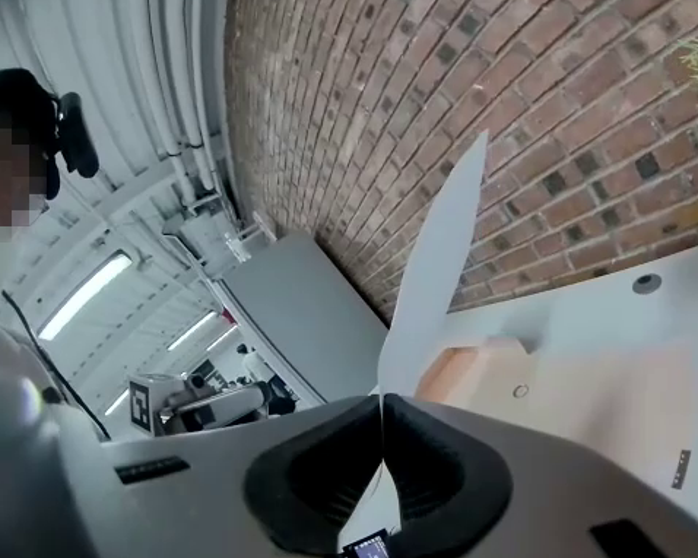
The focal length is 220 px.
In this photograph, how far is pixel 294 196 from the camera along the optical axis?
1.220 m

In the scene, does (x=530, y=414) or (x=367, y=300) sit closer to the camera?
(x=530, y=414)

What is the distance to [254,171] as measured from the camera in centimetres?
145.6

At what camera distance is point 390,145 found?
1.865ft

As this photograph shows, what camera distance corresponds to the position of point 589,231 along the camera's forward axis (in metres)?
0.290

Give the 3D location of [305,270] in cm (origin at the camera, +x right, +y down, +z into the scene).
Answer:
(-21.8, -4.1, 112.5)

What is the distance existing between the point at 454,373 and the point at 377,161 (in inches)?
25.25

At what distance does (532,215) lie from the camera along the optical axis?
0.380 m

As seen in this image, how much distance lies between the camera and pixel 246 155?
1.415m

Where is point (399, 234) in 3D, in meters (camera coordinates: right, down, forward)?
(0.176, -0.160, 0.765)

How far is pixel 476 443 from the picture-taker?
0.173ft

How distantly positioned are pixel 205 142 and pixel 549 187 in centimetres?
187.2

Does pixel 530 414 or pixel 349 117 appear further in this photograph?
pixel 349 117

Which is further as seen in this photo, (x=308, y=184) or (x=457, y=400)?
(x=308, y=184)

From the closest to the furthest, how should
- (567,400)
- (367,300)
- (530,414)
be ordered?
(567,400) → (530,414) → (367,300)

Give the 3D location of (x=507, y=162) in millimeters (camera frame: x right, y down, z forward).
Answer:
(322, -254, 365)

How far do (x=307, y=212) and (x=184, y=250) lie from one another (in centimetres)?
195.8

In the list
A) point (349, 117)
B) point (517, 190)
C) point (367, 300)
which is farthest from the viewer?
point (367, 300)

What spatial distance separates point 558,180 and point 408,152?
0.377 metres

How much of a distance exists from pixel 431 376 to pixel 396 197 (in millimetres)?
535

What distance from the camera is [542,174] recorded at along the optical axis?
32.0 cm

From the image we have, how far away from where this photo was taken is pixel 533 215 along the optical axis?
378 millimetres

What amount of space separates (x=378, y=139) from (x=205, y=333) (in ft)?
16.172
